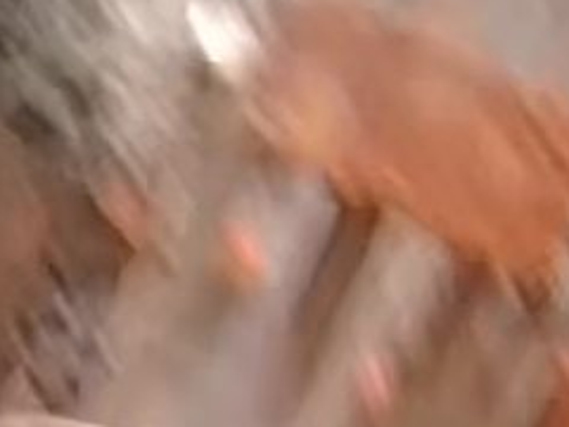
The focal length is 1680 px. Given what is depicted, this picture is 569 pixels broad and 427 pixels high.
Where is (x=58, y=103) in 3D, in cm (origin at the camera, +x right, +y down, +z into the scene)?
(-25.0, -12.3, 185.6)

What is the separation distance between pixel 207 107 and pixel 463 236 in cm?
18.5

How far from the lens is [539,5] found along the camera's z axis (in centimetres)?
179.0

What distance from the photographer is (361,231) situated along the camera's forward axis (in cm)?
102.3

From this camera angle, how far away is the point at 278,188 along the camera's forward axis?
3.539 ft

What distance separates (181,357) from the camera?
3.559 ft

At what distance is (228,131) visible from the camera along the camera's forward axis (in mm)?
1035

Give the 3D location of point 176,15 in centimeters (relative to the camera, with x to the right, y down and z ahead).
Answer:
(-11.6, -21.1, 180.7)

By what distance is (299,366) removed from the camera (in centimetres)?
104.6

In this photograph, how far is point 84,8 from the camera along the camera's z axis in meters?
1.83

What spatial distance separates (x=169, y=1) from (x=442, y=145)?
2.812 ft

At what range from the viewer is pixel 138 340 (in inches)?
43.09

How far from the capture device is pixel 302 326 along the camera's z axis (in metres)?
1.05

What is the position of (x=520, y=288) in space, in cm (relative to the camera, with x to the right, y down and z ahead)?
(13.8, 4.5, 101.7)
